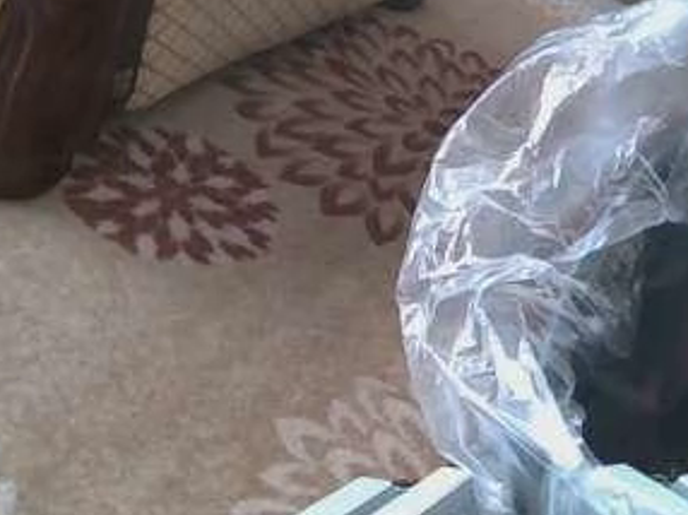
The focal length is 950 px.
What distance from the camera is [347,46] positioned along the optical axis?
135.3 centimetres

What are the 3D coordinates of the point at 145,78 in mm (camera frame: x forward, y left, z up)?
(968, 194, 178)

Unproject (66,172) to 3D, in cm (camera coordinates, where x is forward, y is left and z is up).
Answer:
(94.8, 26.3, 8.2)

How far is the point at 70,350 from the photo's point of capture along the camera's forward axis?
79.8 centimetres

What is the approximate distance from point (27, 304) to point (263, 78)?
1.631ft

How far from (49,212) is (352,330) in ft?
0.98

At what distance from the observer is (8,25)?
75.9cm

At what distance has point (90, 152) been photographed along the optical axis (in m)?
0.99

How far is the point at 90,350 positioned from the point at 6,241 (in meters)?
0.14

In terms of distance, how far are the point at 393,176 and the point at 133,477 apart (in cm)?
53.9

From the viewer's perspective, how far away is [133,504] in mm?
711

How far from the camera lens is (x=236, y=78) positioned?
46.77 inches

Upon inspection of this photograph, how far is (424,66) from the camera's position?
4.561ft

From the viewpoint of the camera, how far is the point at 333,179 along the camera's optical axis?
1.10m

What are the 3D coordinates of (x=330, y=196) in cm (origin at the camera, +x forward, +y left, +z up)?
(107.6, 1.2, 6.9)

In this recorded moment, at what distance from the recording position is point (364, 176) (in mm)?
1127
